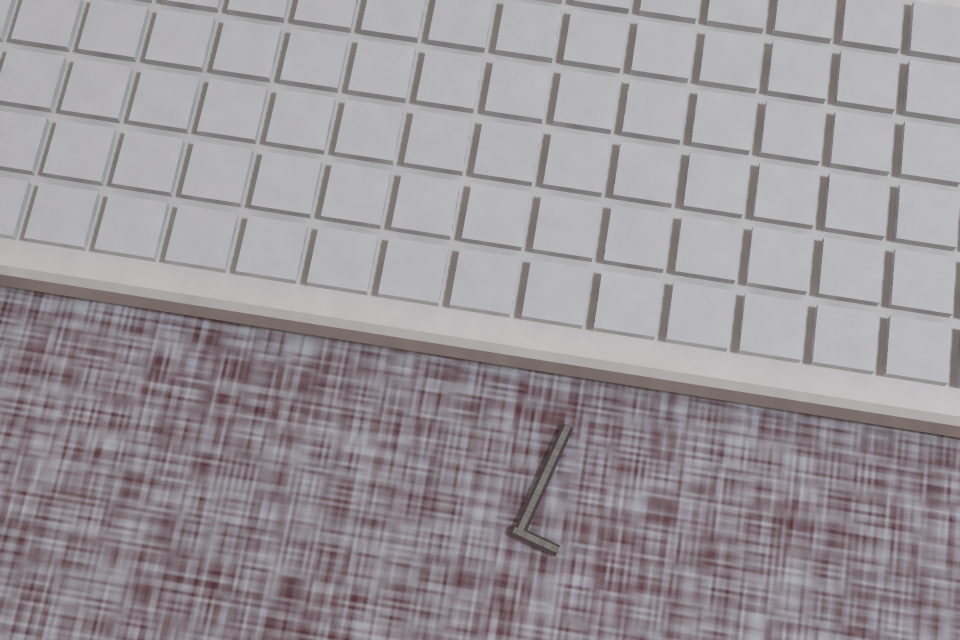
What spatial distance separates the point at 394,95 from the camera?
39.5cm

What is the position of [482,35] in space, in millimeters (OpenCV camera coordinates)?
(1, -79, 401)

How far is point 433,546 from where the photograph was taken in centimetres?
37.3

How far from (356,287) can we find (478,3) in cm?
9.1

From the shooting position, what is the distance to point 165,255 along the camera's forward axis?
38.3 centimetres

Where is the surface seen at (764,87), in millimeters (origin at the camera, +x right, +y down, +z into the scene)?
(79, -65, 401)

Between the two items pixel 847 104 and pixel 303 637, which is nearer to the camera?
pixel 303 637

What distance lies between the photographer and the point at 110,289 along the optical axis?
0.381 m

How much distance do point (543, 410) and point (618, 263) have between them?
44mm

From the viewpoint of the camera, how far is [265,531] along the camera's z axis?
374 millimetres

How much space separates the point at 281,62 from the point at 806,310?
0.521 ft

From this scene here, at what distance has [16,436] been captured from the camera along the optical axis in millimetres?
381

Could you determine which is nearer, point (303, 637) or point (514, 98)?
point (303, 637)

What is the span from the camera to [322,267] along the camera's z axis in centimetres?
37.9

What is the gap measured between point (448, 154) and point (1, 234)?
0.120m

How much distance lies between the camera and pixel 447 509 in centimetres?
37.6
